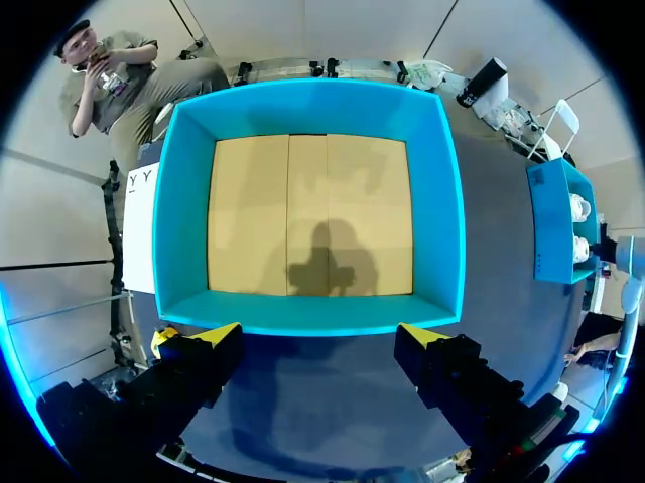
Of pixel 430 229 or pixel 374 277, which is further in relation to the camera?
pixel 374 277

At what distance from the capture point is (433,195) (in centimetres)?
26.3

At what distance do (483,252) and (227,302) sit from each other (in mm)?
479

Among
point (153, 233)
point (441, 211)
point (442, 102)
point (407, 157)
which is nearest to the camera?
point (153, 233)

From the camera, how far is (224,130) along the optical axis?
0.304 meters

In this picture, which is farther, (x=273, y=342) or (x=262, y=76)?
(x=262, y=76)

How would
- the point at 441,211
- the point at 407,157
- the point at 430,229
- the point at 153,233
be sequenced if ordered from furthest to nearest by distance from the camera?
the point at 407,157, the point at 430,229, the point at 441,211, the point at 153,233

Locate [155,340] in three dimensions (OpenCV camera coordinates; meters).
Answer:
(-0.321, 0.183, 0.292)

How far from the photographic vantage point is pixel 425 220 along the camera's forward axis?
11.54 inches

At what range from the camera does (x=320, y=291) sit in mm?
338

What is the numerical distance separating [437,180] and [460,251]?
0.103m

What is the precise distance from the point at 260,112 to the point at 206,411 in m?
0.633

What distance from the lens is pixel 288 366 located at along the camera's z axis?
1.127ft

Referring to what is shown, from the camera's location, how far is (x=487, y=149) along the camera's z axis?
13.61 inches

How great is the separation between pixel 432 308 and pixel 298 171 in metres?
0.292

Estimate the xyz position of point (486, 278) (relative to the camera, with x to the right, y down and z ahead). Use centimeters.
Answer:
(34.9, 6.7, 34.5)

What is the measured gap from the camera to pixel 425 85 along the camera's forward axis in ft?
3.448

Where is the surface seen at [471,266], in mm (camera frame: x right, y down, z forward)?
(299, 39, 345)

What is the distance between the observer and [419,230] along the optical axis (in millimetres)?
315

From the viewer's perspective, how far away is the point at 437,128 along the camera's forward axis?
22.0 cm

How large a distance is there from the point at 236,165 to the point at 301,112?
14.8cm

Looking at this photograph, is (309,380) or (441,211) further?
(309,380)

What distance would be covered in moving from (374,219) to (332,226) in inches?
2.78
